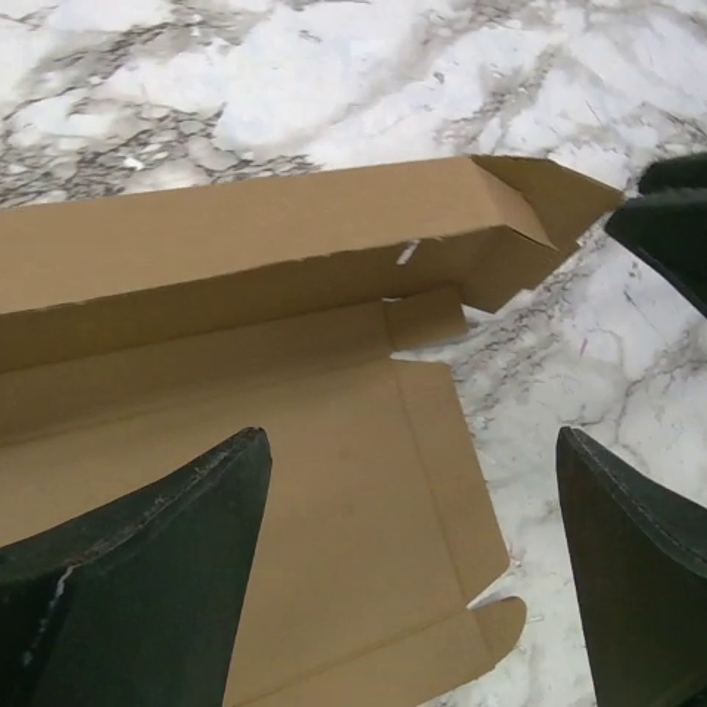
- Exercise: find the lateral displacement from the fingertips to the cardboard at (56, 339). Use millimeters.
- 142 millimeters left
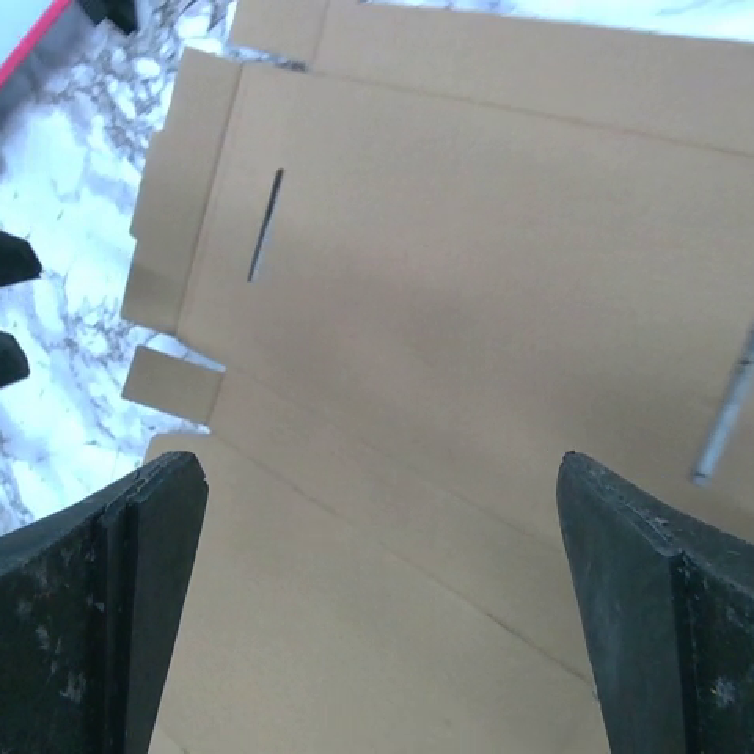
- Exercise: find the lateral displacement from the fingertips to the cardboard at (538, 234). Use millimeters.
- 51 millimeters right
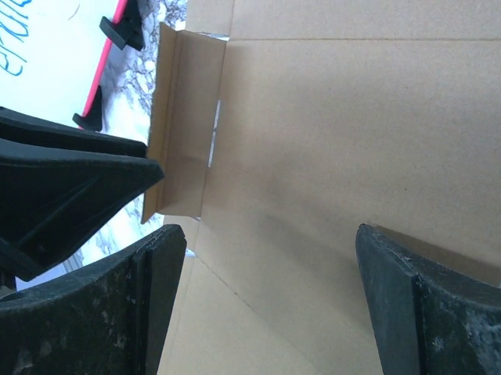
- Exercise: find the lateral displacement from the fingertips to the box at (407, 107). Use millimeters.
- 56 millimeters right
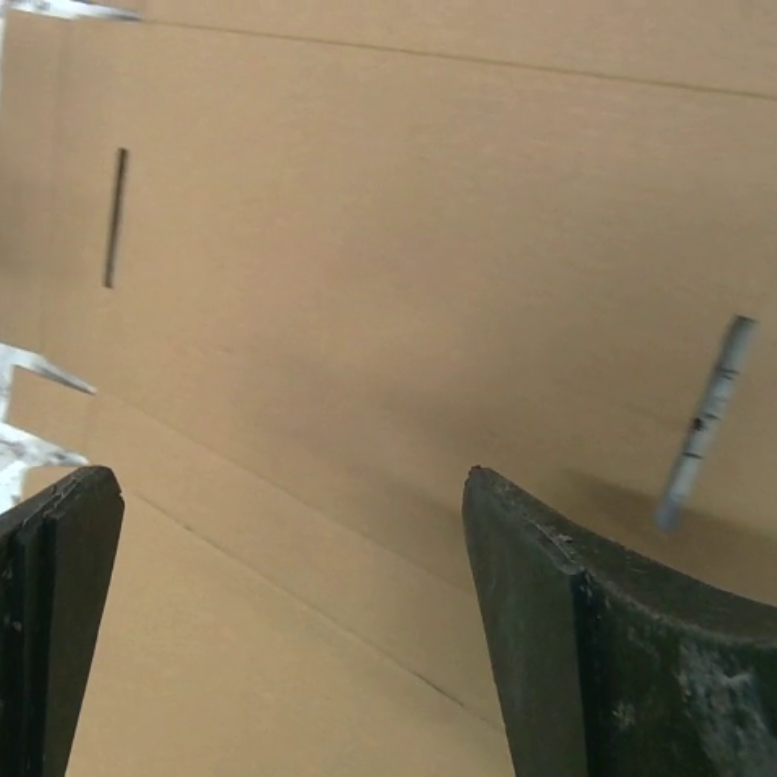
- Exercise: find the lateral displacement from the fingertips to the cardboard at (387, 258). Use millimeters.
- 26 millimeters right
